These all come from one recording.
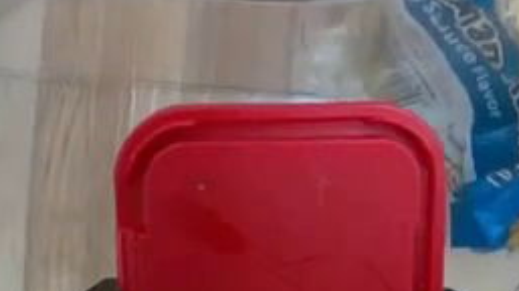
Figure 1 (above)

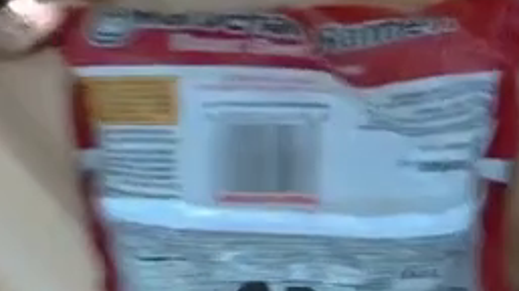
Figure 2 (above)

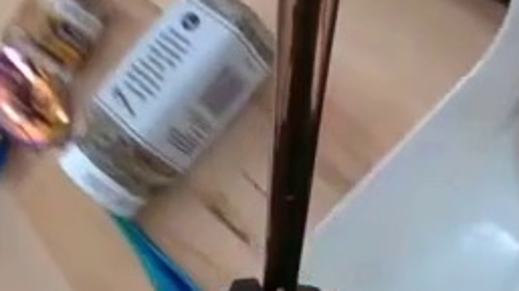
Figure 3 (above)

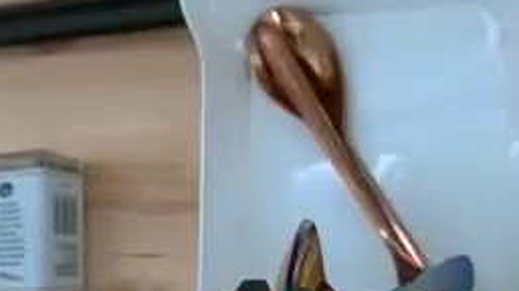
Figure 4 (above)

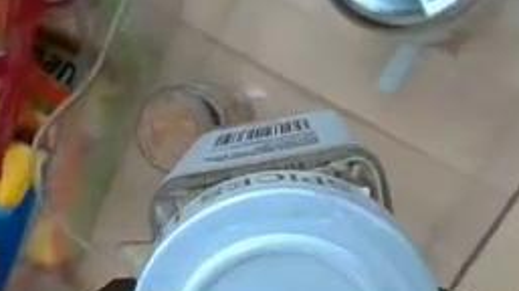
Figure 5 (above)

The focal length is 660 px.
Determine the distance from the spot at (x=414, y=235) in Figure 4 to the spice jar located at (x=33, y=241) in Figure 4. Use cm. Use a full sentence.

The direct distance between the spot at (x=414, y=235) in Figure 4 and the spice jar located at (x=33, y=241) in Figure 4 works out to 19.0 cm.

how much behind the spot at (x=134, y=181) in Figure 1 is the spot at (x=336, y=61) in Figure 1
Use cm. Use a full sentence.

The spot at (x=336, y=61) in Figure 1 is farther from the camera than the spot at (x=134, y=181) in Figure 1 by 12.5 cm.

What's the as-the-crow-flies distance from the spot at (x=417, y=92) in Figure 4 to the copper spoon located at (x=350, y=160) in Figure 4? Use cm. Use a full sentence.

Between the spot at (x=417, y=92) in Figure 4 and the copper spoon located at (x=350, y=160) in Figure 4, the distance is 4.9 cm.

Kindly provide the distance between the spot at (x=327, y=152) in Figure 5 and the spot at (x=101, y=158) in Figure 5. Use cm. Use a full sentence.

The actual distance between the spot at (x=327, y=152) in Figure 5 and the spot at (x=101, y=158) in Figure 5 is close to 26.6 cm.

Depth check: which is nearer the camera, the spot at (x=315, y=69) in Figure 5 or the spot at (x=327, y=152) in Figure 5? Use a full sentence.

Between the spot at (x=315, y=69) in Figure 5 and the spot at (x=327, y=152) in Figure 5, the lens is nearest to the spot at (x=327, y=152) in Figure 5.

